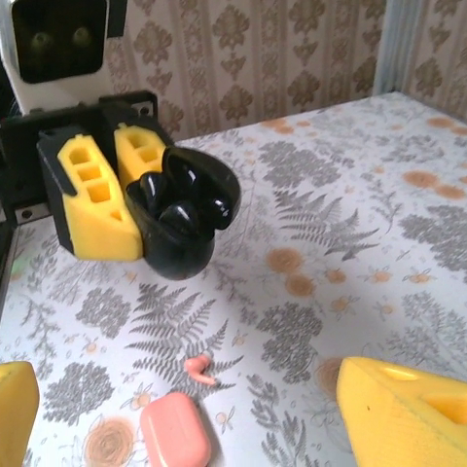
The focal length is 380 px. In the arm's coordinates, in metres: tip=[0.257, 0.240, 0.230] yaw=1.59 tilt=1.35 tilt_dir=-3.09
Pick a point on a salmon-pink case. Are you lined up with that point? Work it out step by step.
Salmon-pink case: pixel (176, 439)
Spot straight below the gripper: below the picture
Offset right in the picture ≈ -0.031 m
Offset up in the picture ≈ 0.074 m
Picture right, in the arm's axes = (cos(yaw), sin(yaw)) = (cos(1.59), sin(1.59)) = (-0.019, 1.000)
Picture up, in the arm's axes = (-sin(yaw), cos(yaw)) = (-1.000, -0.019)
Move = offset right × picture right + offset up × picture up = -0.031 × (-0.019, 1.000) + 0.074 × (-1.000, -0.019) = (-0.073, -0.032) m
New position = tip + move = (0.257, 0.240) + (-0.073, -0.032) = (0.184, 0.208) m
Distance to move = √((-0.073)² + (-0.032)²) = 0.080 m
Lined up (within 0.02 m)? 0.080 ≥ 0.02, so no
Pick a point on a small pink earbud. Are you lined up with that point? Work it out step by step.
Small pink earbud: pixel (199, 368)
Spot straight below the gripper: below the picture
Offset right in the picture ≈ -0.012 m
Offset up in the picture ≈ 0.136 m
Picture right, in the arm's axes = (cos(yaw), sin(yaw)) = (cos(1.59), sin(1.59)) = (-0.019, 1.000)
Picture up, in the arm's axes = (-sin(yaw), cos(yaw)) = (-1.000, -0.019)
Move = offset right × picture right + offset up × picture up = -0.012 × (-0.019, 1.000) + 0.136 × (-1.000, -0.019) = (-0.136, -0.015) m
New position = tip + move = (0.257, 0.240) + (-0.136, -0.015) = (0.121, 0.225) m
Distance to move = √((-0.136)² + (-0.015)²) = 0.137 m
Lined up (within 0.02 m)? 0.137 ≥ 0.02, so no
